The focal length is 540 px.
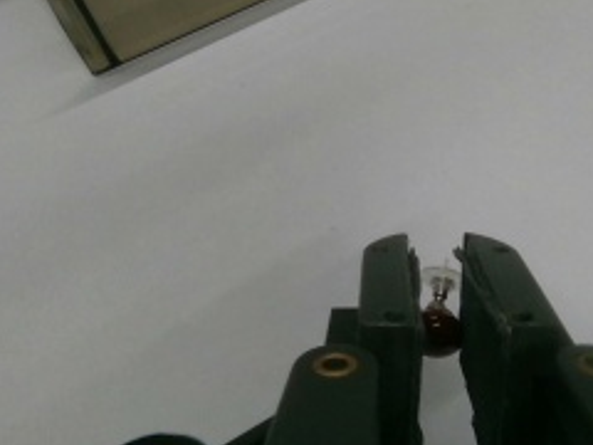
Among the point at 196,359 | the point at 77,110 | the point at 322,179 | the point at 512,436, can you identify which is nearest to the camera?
the point at 512,436

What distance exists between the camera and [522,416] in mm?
71

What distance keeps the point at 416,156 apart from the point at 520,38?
0.200 ft

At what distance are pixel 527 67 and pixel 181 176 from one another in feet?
0.37

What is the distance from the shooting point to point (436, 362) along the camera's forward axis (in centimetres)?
11.8

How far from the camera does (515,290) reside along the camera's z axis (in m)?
0.08

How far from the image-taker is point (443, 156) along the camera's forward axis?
6.03 inches

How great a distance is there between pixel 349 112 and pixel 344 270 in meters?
0.05

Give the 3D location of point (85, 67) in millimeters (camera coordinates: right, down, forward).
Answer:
(-64, -48, 181)

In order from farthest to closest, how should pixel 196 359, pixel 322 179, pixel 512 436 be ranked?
1. pixel 322 179
2. pixel 196 359
3. pixel 512 436

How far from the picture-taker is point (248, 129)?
0.539 ft

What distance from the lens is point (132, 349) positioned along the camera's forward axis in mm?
136

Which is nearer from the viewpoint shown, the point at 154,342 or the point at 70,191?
the point at 154,342

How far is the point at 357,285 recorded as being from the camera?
0.449 ft

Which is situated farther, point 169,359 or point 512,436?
point 169,359

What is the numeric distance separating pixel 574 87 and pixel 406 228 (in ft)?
0.25

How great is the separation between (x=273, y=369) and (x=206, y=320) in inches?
0.84

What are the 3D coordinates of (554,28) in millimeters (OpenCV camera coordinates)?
(87, -66, 173)

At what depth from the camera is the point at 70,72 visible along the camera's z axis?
0.18 meters

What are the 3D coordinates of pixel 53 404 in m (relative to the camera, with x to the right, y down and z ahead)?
(-0.055, 0.042, 0.132)

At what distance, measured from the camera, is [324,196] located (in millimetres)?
151

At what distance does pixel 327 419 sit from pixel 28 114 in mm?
149

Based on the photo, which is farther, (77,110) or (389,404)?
(77,110)
